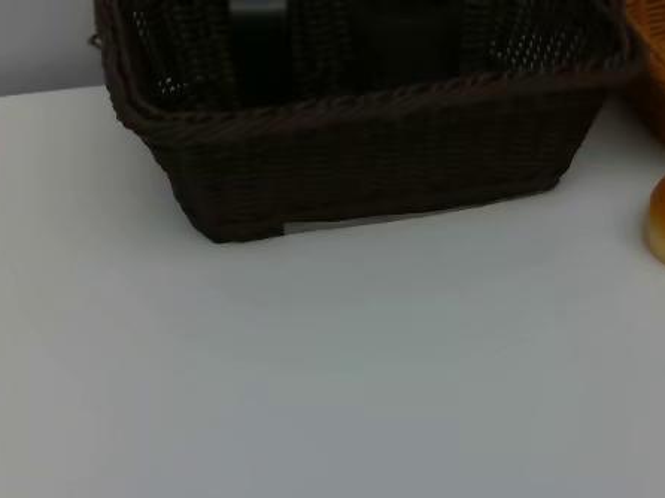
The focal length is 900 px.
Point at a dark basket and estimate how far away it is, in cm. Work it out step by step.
Position in the image: (494, 133)
Edges: (121, 121), (591, 121)
Span in the image = 591 - 121 = 470 px
True span: about 25.9 cm
Distance from the camera = focal length * true span / span in the image = 900 * 25.9 / 470 = 49.6 cm
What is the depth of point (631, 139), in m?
0.611
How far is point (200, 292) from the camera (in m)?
0.510
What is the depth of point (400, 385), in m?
0.473
